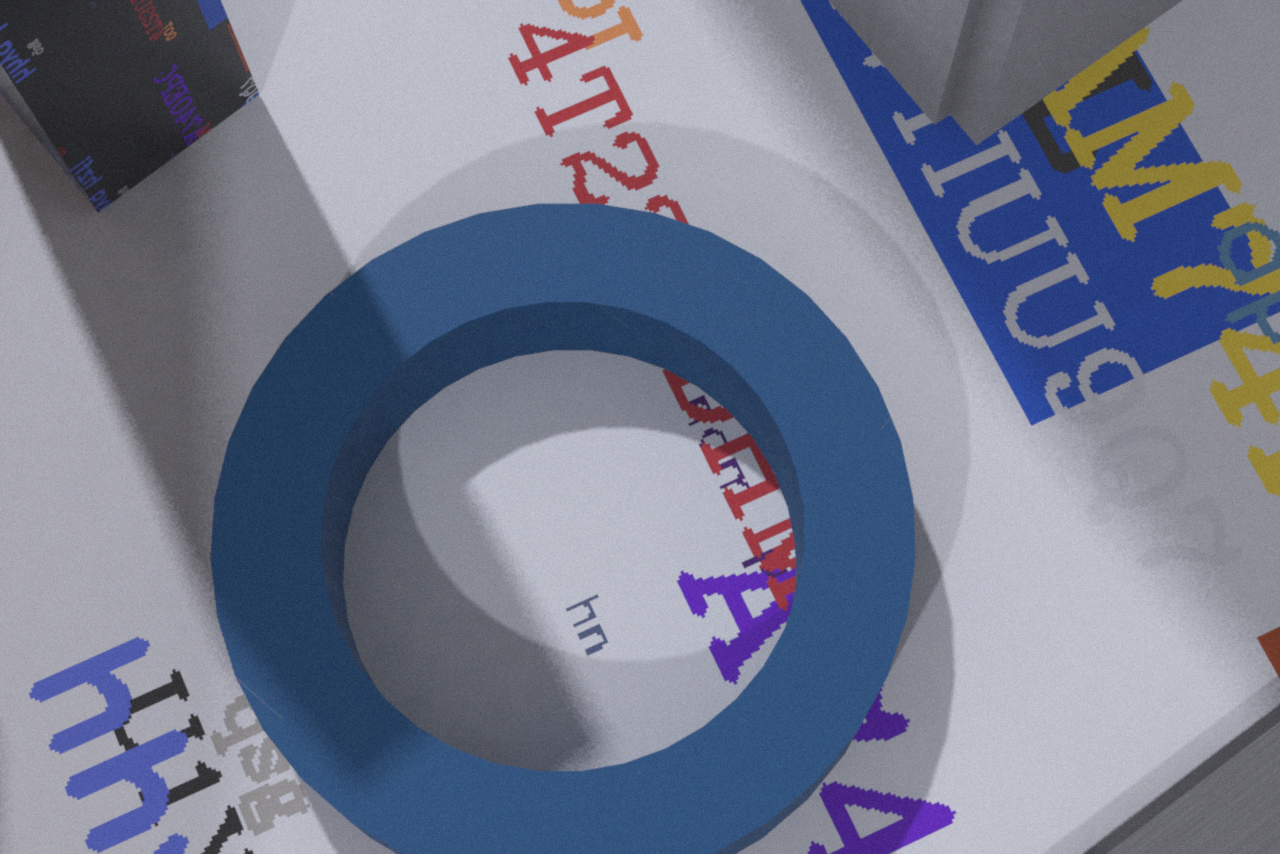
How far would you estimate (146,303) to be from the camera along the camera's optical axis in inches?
14.66

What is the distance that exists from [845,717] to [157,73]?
15.4 centimetres

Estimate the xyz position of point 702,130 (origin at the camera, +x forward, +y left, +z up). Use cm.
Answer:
(38.1, -1.1, 5.3)

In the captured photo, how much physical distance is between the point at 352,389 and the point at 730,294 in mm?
63

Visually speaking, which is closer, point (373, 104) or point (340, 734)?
point (340, 734)

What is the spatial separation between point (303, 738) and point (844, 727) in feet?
0.27

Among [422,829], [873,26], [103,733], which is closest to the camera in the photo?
[422,829]

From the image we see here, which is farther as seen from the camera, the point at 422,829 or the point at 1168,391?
the point at 1168,391

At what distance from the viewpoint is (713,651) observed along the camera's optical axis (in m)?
0.35

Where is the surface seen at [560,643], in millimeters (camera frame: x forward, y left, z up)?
(354, 13, -36)

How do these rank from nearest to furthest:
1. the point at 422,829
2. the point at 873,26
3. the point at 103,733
the point at 422,829 → the point at 103,733 → the point at 873,26

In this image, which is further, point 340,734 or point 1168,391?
point 1168,391

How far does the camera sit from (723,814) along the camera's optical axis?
0.32m

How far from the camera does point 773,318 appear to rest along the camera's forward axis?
0.34 meters

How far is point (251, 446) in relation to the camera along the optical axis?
0.34 metres

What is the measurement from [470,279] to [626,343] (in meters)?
0.03

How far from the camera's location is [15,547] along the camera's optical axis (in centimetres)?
36.0

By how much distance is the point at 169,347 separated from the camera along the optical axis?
1.214 ft

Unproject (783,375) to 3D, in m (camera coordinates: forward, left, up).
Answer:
(0.342, -0.023, 0.008)

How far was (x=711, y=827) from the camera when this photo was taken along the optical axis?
0.32 m

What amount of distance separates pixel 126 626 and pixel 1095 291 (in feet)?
0.57

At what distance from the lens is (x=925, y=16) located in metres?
0.35

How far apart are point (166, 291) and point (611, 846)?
0.13 m
